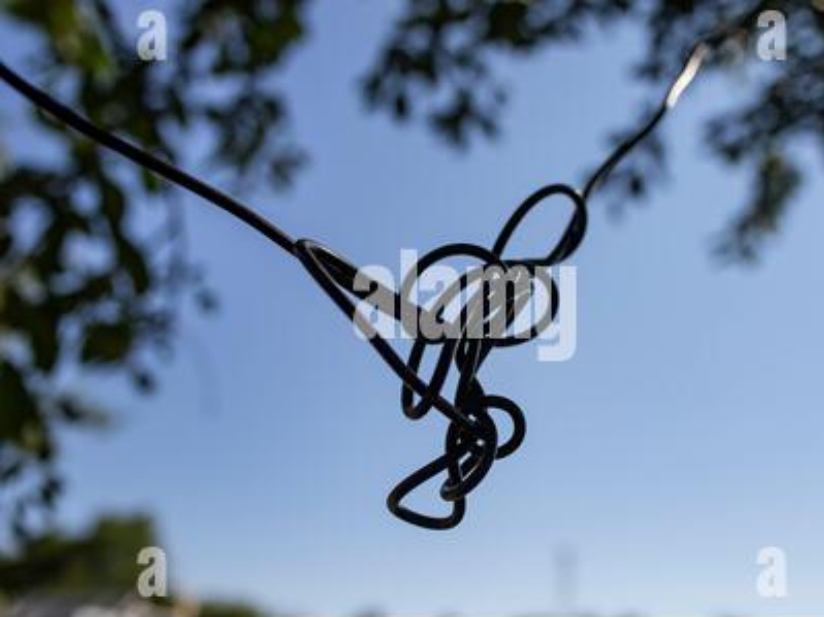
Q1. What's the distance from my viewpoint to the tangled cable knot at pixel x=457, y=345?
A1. approx. 68.1 cm

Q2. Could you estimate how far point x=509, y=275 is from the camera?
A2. approx. 70.4 cm

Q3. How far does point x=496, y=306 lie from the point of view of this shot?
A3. approx. 69.9 cm

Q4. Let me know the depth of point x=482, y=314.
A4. approx. 69.5 cm

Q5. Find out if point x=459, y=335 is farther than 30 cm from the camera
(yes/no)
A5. yes

